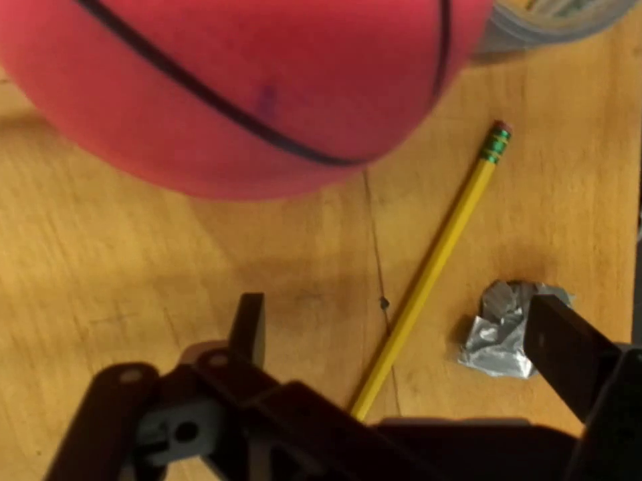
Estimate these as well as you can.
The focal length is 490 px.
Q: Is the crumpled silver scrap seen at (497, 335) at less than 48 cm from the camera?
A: yes
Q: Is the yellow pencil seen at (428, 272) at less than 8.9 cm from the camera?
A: no
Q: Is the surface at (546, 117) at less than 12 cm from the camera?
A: no
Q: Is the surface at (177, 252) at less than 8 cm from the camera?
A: no
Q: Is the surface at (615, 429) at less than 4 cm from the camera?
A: no
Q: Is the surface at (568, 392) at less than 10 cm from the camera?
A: no
